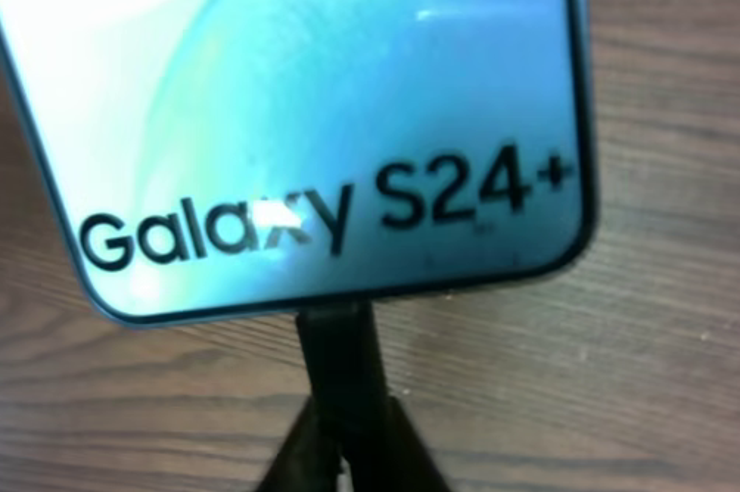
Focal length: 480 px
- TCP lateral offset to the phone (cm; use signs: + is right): -0.6
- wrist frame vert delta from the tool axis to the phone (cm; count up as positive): +5.9
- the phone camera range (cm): 5.9
